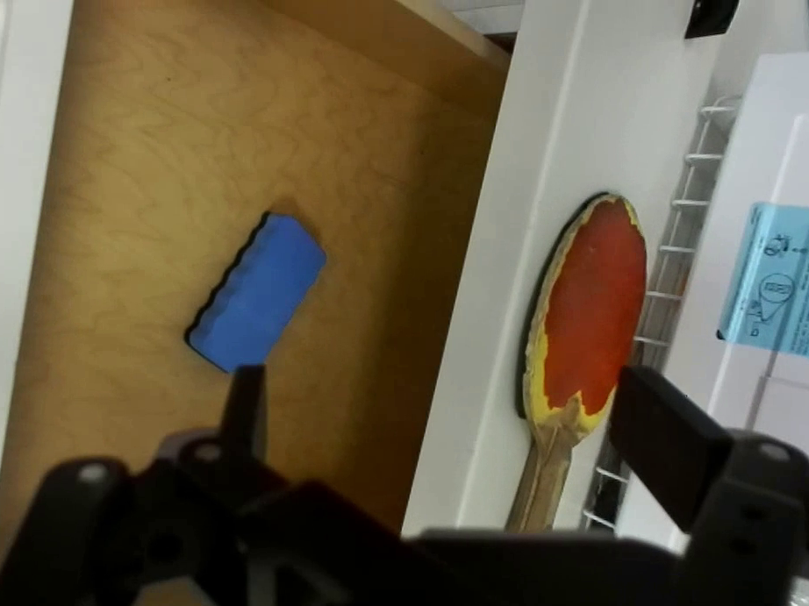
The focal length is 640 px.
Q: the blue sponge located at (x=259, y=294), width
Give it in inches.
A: 2.1 inches
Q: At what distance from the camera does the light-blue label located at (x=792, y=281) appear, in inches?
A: 16.4 inches
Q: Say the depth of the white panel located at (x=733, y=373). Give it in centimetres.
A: 43.2 centimetres
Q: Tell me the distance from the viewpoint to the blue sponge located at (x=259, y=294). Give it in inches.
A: 16.4 inches
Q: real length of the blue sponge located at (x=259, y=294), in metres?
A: 0.110 metres
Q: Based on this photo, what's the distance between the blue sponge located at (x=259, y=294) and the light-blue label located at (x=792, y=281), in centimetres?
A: 34.5 centimetres
